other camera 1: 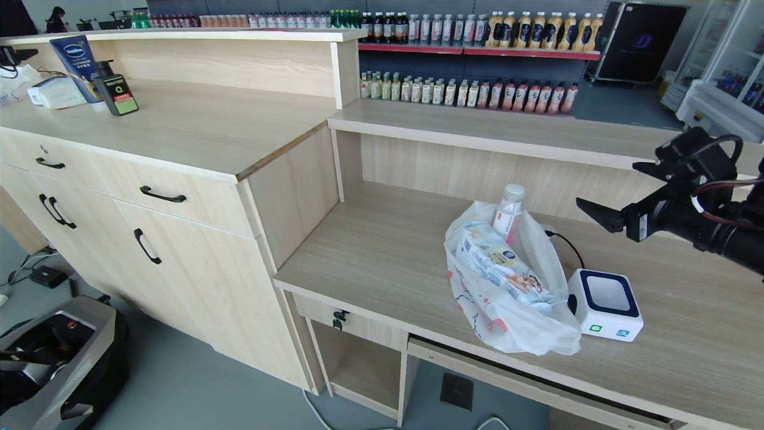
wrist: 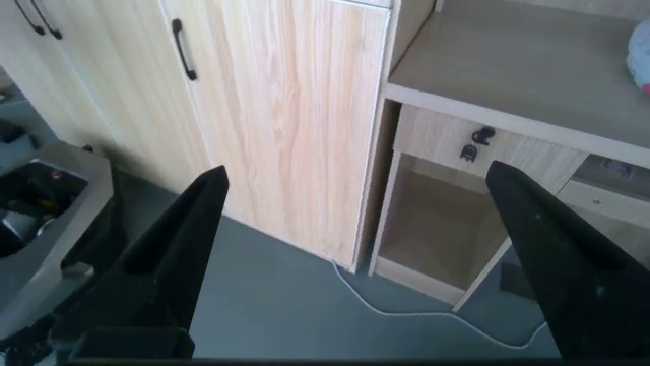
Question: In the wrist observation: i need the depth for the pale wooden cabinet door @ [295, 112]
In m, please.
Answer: around 0.630 metres

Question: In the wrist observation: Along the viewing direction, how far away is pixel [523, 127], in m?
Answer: around 0.474 metres

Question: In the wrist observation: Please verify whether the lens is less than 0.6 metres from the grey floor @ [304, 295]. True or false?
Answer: false

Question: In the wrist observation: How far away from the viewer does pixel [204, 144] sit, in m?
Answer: around 0.826 metres

